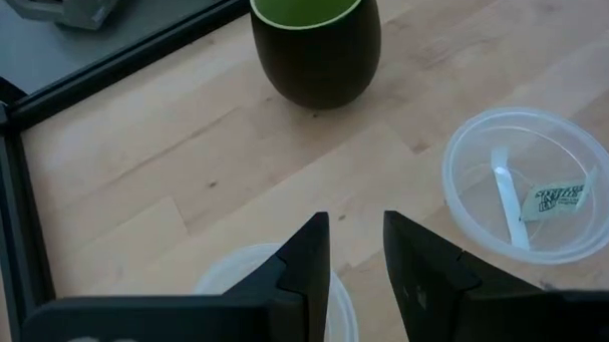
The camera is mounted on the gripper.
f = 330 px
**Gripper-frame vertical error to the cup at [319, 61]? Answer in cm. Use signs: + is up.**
4.6

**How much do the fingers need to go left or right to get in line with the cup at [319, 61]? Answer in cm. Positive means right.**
-1.4

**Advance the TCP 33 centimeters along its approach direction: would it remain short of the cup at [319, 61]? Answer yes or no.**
No.

